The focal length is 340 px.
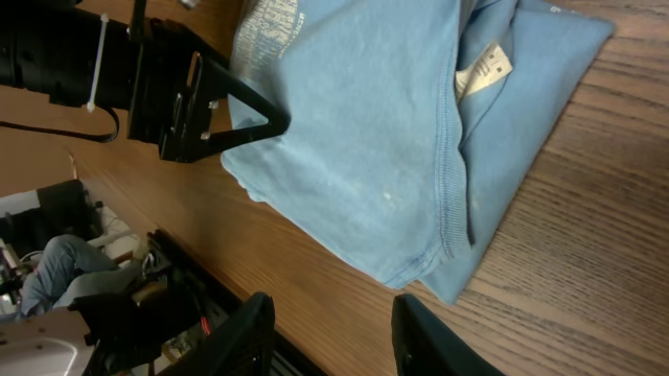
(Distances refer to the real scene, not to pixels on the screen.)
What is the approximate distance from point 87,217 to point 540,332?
4158 mm

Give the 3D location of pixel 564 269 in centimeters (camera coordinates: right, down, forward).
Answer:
(13.8, 4.9, 19.8)

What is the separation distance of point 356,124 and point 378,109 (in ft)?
0.067

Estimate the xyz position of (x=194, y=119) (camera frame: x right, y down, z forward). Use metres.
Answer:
(-0.082, -0.040, 0.204)

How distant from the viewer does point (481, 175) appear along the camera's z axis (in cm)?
20.0

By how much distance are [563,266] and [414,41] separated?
158 millimetres

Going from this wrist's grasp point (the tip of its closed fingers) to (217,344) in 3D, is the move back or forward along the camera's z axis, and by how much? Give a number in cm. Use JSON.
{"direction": "back", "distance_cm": 3.1}

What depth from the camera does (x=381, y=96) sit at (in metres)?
0.217

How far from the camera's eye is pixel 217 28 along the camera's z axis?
34.3 centimetres

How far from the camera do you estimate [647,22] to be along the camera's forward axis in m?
0.153

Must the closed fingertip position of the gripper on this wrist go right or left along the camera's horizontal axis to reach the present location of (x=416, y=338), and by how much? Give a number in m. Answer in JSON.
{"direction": "right", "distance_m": 0.018}

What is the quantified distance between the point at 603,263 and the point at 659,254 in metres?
0.023

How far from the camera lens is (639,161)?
16.6cm

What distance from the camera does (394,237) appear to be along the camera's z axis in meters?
0.242

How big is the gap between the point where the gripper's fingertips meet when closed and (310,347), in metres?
0.313

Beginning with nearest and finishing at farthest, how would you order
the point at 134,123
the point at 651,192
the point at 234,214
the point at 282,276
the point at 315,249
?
1. the point at 651,192
2. the point at 134,123
3. the point at 315,249
4. the point at 282,276
5. the point at 234,214

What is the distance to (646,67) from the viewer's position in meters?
0.157

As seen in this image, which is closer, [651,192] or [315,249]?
[651,192]

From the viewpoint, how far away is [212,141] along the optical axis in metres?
0.222

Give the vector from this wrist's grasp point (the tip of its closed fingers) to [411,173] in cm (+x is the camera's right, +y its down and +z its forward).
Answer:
(5.2, -4.3, 12.5)

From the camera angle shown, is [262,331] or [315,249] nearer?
[262,331]

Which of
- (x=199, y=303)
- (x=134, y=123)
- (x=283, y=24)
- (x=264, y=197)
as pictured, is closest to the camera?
(x=134, y=123)

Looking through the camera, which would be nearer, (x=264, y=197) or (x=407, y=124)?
(x=407, y=124)

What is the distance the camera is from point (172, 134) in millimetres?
206

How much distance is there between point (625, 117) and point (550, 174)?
0.141ft

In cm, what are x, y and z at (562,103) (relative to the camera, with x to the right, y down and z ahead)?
(12.0, -4.3, 17.5)

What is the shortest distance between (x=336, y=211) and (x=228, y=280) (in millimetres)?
258
